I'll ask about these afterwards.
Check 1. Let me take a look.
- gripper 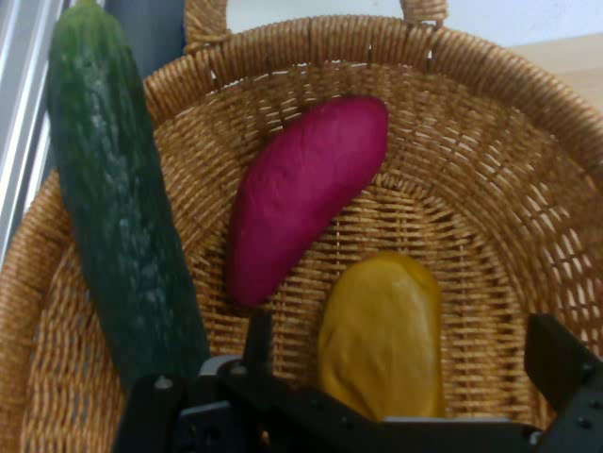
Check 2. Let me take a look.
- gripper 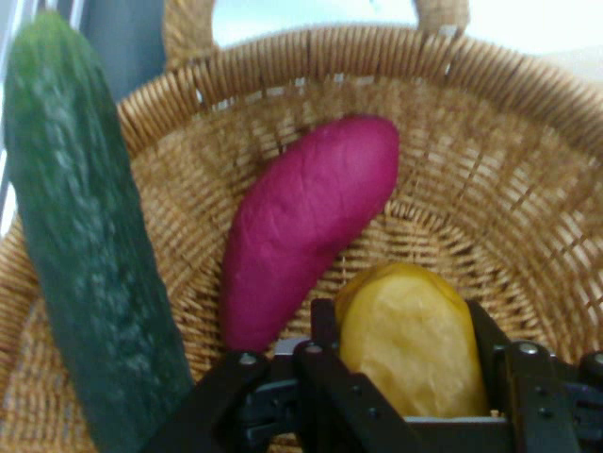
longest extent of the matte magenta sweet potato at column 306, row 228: 0.106 metres
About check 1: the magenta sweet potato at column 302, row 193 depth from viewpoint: 0.250 metres
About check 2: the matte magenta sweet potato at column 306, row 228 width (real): 0.045 metres
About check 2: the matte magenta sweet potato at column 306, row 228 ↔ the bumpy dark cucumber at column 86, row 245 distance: 0.080 metres
